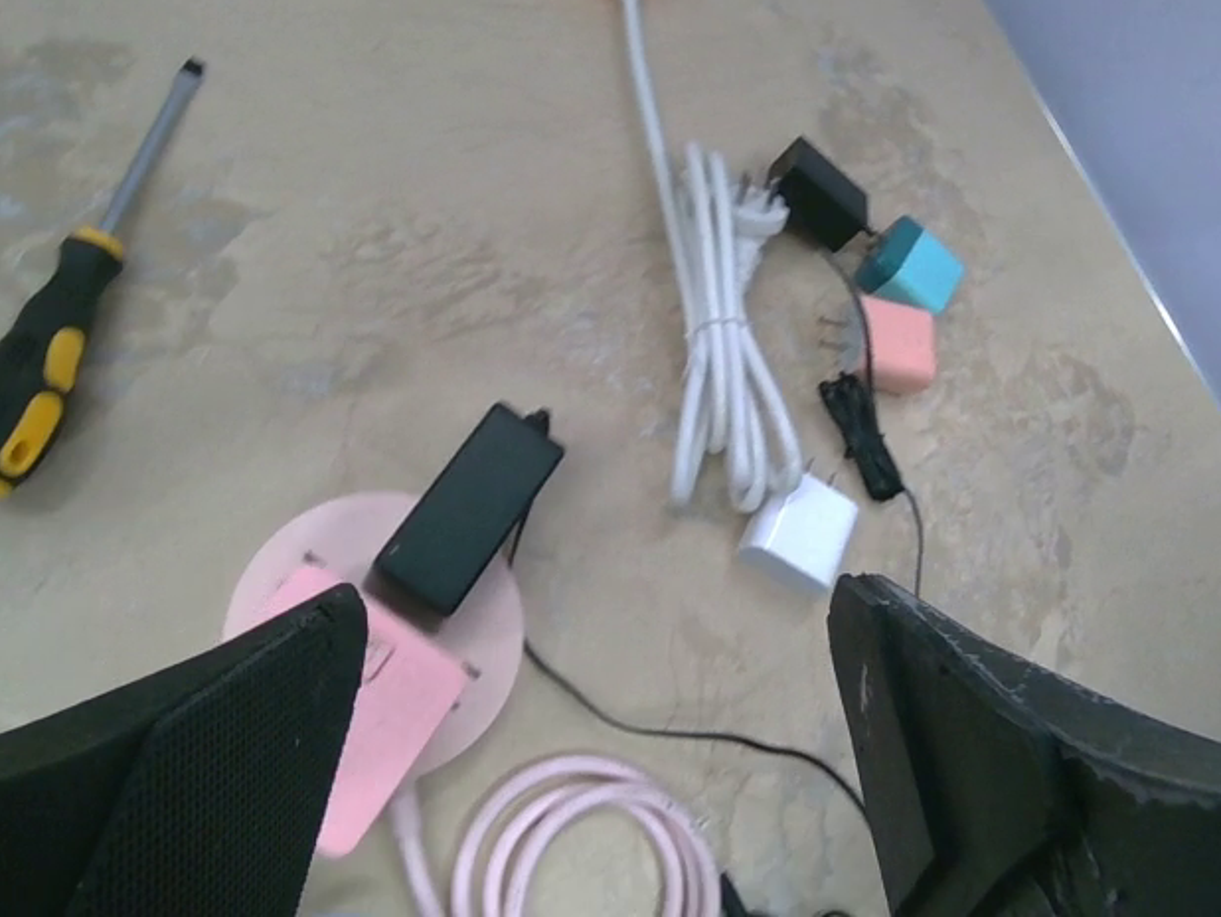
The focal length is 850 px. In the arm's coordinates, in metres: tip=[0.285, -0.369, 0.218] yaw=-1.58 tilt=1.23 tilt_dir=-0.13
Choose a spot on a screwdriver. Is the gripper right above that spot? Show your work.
Screwdriver: pixel (12, 398)
Going straight down, the gripper lands at: (466, 692)
Error right in the image ≈ -0.159 m
Error up in the image ≈ 0.085 m
Image right, in the arm's axes = (cos(yaw), sin(yaw)) = (cos(-1.58), sin(-1.58)) = (-0.009, -1.000)
Image up, in the arm's axes = (-sin(yaw), cos(yaw)) = (1.000, -0.009)
Move = error right × image right + error up × image up = -0.159 × (-0.009, -1.000) + 0.085 × (1.000, -0.009) = (0.086, 0.158) m
Goal = tip + move = (0.285, -0.369) + (0.086, 0.158) = (0.371, -0.211) m
Length of the move = √(0.086² + 0.158²) = 0.180 m
Lined up (within 0.02 m)? 0.180 ≥ 0.02, so no
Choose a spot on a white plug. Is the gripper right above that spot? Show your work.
White plug: pixel (799, 532)
Going straight down, the gripper lands at: (466, 692)
Error right in the image ≈ 0.131 m
Error up in the image ≈ 0.068 m
Image right, in the arm's axes = (cos(yaw), sin(yaw)) = (cos(-1.58), sin(-1.58)) = (-0.009, -1.000)
Image up, in the arm's axes = (-sin(yaw), cos(yaw)) = (1.000, -0.009)
Move = error right × image right + error up × image up = 0.131 × (-0.009, -1.000) + 0.068 × (1.000, -0.009) = (0.067, -0.132) m
Goal = tip + move = (0.285, -0.369) + (0.067, -0.132) = (0.352, -0.501) m
Length of the move = √(0.067² + (-0.132)²) = 0.148 m
Lined up (within 0.02 m)? 0.148 ≥ 0.02, so no
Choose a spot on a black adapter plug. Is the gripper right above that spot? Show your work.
Black adapter plug: pixel (473, 506)
Going straight down, the gripper lands at: (466, 692)
Error right in the image ≈ -0.011 m
Error up in the image ≈ 0.050 m
Image right, in the arm's axes = (cos(yaw), sin(yaw)) = (cos(-1.58), sin(-1.58)) = (-0.009, -1.000)
Image up, in the arm's axes = (-sin(yaw), cos(yaw)) = (1.000, -0.009)
Move = error right × image right + error up × image up = -0.011 × (-0.009, -1.000) + 0.050 × (1.000, -0.009) = (0.050, 0.011) m
Goal = tip + move = (0.285, -0.369) + (0.050, 0.011) = (0.335, -0.358) m
Length of the move = √(0.050² + 0.011²) = 0.051 m
Lined up (within 0.02 m)? 0.051 ≥ 0.02, so no
